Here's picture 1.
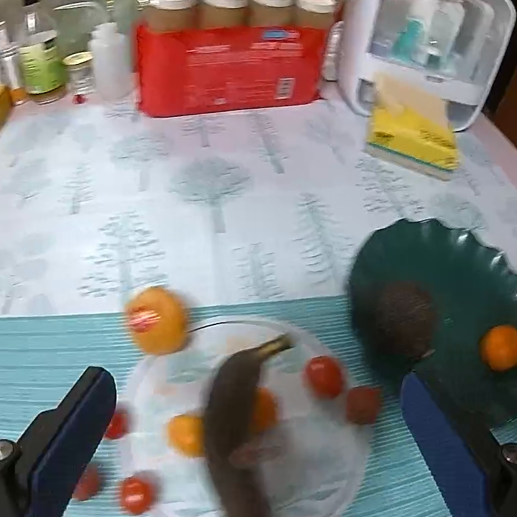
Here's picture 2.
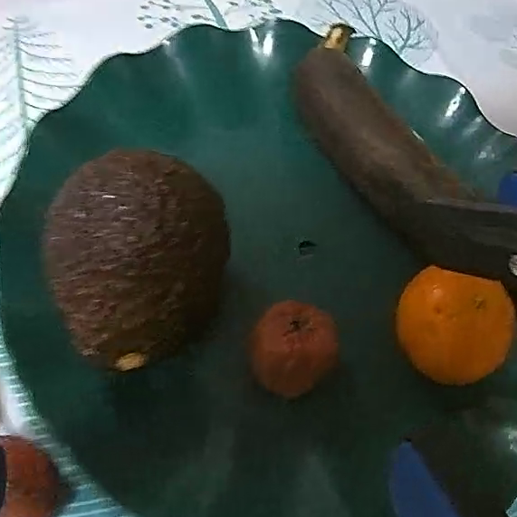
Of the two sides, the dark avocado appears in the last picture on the left.
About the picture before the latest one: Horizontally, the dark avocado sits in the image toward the right.
